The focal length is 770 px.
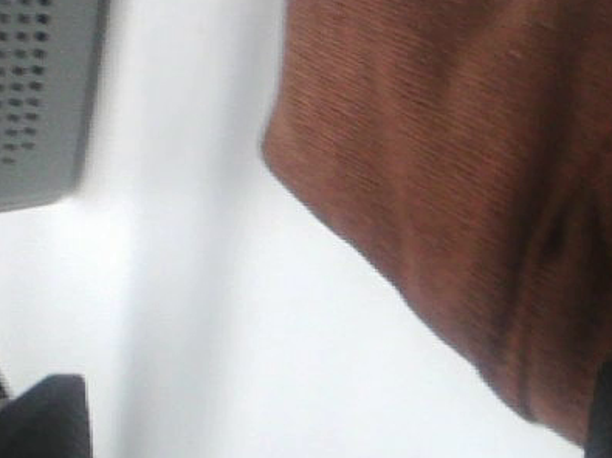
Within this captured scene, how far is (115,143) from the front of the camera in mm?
408

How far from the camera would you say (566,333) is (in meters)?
0.143

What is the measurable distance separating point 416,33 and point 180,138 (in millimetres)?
203

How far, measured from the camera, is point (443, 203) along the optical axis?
162 mm

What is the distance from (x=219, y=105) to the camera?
31.9cm

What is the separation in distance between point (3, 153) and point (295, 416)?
221 millimetres

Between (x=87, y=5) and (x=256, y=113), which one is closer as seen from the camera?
(x=256, y=113)

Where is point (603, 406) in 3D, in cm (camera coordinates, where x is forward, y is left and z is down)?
(11.3, -4.4, 2.6)

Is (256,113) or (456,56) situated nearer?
(456,56)

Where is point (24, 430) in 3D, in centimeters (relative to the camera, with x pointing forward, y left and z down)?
(9.8, 3.5, 2.5)

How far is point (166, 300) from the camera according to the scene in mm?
388

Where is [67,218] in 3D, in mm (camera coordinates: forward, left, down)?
(482, 146, -6)

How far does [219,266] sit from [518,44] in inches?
8.53

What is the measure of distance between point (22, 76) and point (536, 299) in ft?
1.062

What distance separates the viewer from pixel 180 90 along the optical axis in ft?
1.127

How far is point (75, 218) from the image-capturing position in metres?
0.472

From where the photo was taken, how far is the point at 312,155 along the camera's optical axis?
200 mm

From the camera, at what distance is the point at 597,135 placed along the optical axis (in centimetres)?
13.6

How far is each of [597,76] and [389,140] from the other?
51 mm

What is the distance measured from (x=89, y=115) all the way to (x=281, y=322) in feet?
0.631

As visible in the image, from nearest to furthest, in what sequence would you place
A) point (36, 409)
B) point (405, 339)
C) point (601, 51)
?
point (36, 409)
point (601, 51)
point (405, 339)

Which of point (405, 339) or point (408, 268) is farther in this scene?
point (405, 339)

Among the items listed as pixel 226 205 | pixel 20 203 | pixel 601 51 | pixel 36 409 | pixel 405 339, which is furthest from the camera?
pixel 20 203
